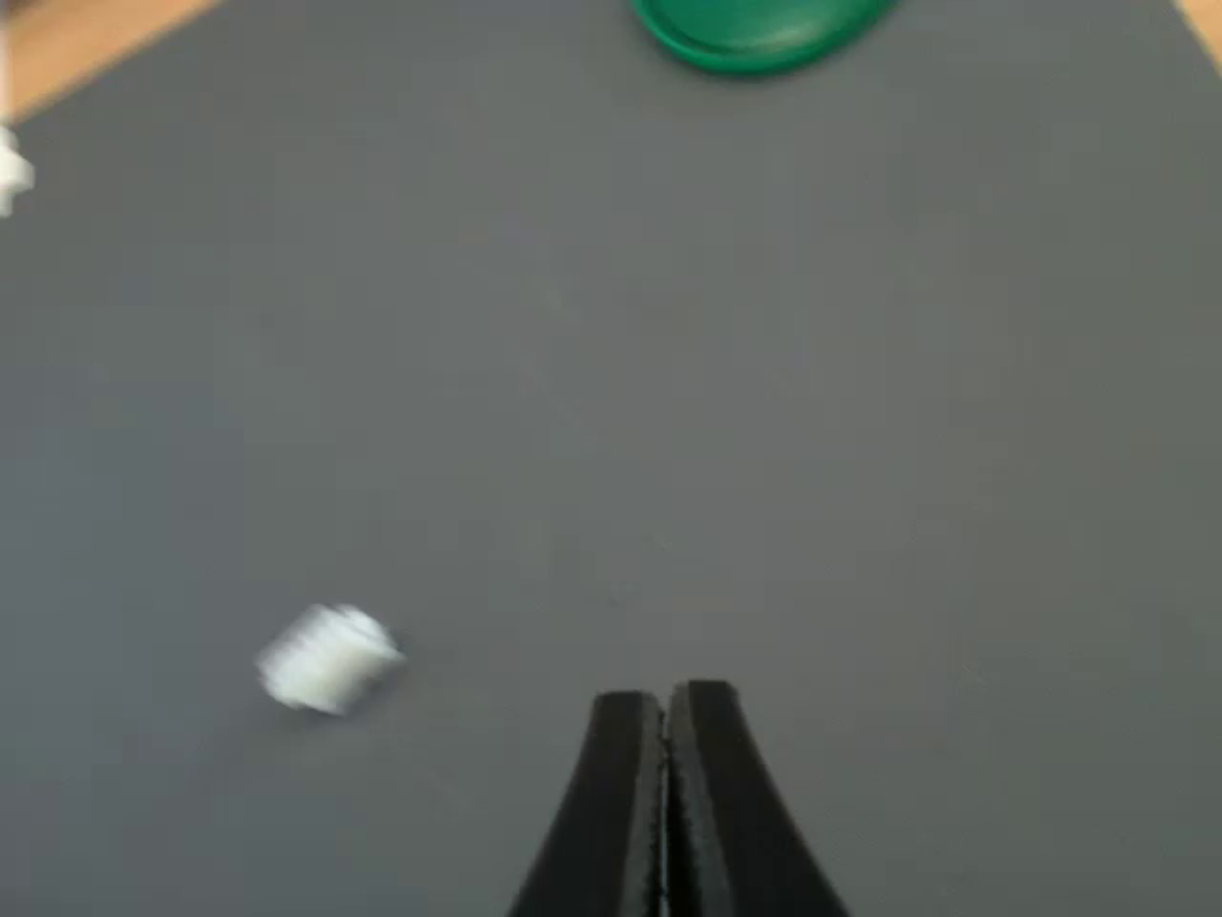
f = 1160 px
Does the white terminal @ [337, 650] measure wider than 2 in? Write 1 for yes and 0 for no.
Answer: 0
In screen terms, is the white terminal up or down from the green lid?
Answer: down
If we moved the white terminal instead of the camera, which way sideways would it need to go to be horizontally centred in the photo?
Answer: right
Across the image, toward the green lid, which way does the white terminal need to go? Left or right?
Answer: right
